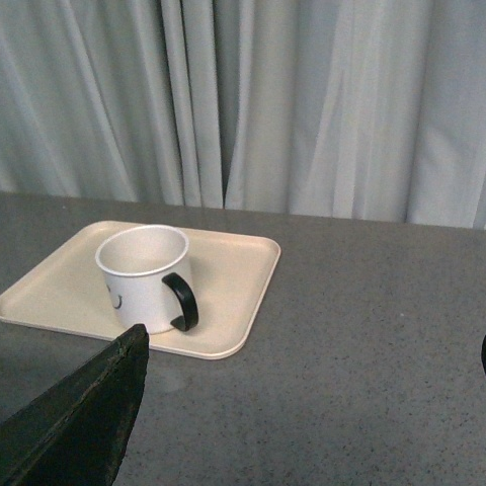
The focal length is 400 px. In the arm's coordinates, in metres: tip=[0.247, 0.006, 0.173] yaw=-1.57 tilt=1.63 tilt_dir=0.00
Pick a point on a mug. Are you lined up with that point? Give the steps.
Mug: at (142, 276)
Where the gripper would land, going straight down: below the image
Error right in the image ≈ -0.143 m
Error up in the image ≈ 0.248 m
Image right, in the arm's axes = (cos(yaw), sin(yaw)) = (cos(-1.57), sin(-1.57)) = (0.001, -1.000)
Image up, in the arm's axes = (-sin(yaw), cos(yaw)) = (1.000, 0.001)
Move = error right × image right + error up × image up = -0.143 × (0.001, -1.000) + 0.248 × (1.000, 0.001) = (0.248, 0.143) m
Goal = tip + move = (0.247, 0.006) + (0.248, 0.143) = (0.495, 0.149) m
Length of the move = √(0.248² + 0.143²) = 0.286 m
Lined up (within 0.02 m)? 0.286 ≥ 0.02, so no
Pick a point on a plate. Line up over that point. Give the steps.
Plate: at (233, 274)
Where the gripper would land, going straight down: below the image
Error right in the image ≈ -0.075 m
Error up in the image ≈ 0.372 m
Image right, in the arm's axes = (cos(yaw), sin(yaw)) = (cos(-1.57), sin(-1.57)) = (0.001, -1.000)
Image up, in the arm's axes = (-sin(yaw), cos(yaw)) = (1.000, 0.001)
Move = error right × image right + error up × image up = -0.075 × (0.001, -1.000) + 0.372 × (1.000, 0.001) = (0.372, 0.075) m
Goal = tip + move = (0.247, 0.006) + (0.372, 0.075) = (0.619, 0.081) m
Length of the move = √(0.372² + 0.075²) = 0.379 m
Lined up to begin with (within 0.02 m)? 0.379 ≥ 0.02, so no
